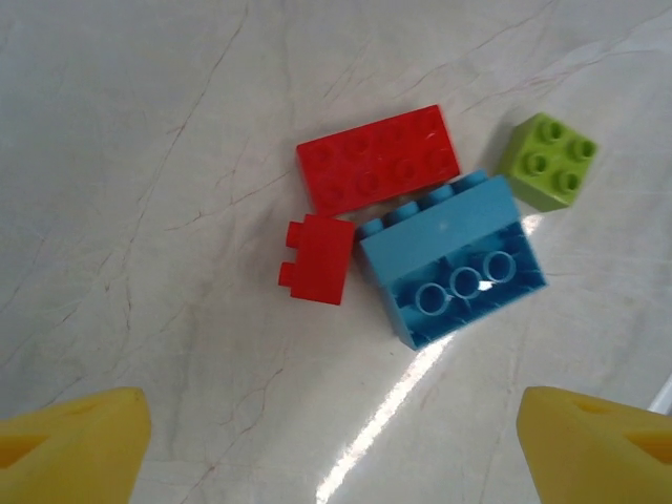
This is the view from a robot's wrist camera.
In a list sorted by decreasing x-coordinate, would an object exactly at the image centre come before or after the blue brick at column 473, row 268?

after

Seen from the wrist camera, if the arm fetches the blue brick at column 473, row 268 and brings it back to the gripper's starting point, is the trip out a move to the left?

no

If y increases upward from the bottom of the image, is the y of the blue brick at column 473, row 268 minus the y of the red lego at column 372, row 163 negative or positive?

negative

